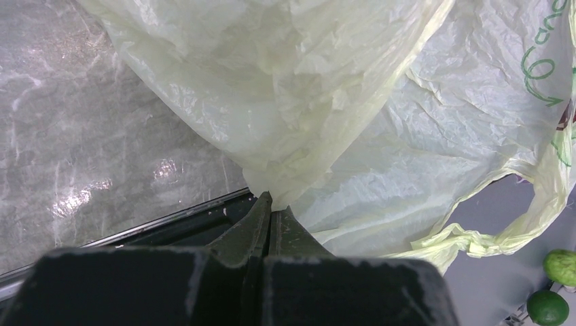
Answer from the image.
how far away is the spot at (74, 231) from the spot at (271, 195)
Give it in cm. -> Around 17.3 cm
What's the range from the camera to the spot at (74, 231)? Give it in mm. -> Around 215 mm
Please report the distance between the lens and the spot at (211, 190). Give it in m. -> Around 0.255 m
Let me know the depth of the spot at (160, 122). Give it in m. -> Around 0.222 m
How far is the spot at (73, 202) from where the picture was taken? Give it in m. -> Around 0.210 m
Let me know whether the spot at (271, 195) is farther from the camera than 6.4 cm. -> Yes
